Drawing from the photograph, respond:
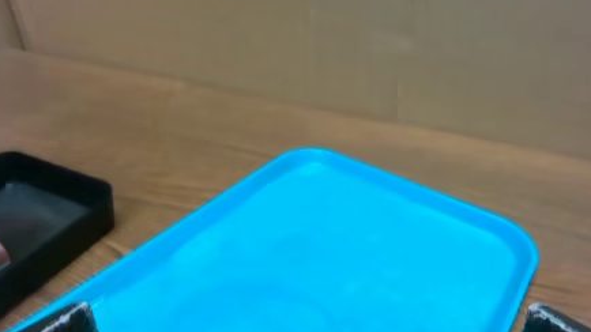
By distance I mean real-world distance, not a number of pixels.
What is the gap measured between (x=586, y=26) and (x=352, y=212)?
1.106 ft

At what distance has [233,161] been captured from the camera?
1.855 ft

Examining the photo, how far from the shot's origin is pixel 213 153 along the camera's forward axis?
0.583 metres

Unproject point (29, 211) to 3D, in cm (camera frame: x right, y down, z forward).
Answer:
(-28.9, 5.0, 48.4)

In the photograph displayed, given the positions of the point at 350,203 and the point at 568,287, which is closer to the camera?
the point at 568,287

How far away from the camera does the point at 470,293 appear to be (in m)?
0.373

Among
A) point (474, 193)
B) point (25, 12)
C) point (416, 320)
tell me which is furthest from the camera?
point (25, 12)

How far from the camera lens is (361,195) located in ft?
1.620

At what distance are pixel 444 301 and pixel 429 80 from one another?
33.1cm

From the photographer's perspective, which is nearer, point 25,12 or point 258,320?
point 258,320

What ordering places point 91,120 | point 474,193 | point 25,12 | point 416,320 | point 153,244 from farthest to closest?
point 25,12, point 91,120, point 474,193, point 153,244, point 416,320

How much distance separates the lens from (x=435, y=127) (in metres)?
0.625

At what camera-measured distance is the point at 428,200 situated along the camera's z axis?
1.549ft

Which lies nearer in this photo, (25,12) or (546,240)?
(546,240)

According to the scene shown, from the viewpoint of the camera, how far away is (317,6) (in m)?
0.618

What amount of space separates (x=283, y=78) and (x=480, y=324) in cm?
47.4

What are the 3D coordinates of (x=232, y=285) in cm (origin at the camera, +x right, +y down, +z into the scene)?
(-5.5, 10.5, 39.1)

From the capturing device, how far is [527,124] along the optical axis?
1.850ft

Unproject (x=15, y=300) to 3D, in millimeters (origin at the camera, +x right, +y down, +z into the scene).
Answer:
(-235, 113, 374)

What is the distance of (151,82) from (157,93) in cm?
5.3

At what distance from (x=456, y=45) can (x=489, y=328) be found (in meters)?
0.359

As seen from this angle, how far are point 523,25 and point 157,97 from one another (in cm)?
54.9

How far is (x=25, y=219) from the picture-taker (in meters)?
0.473
